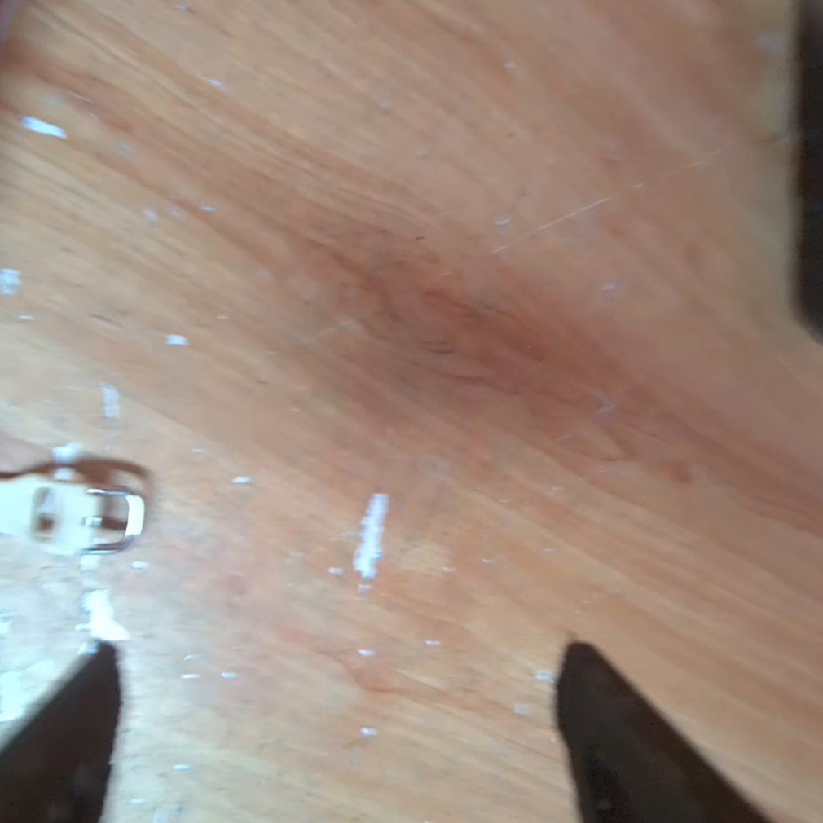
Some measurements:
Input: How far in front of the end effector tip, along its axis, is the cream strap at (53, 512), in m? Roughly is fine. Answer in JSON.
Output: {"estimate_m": 0.07}
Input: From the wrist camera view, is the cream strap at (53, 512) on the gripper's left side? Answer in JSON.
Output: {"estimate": true}
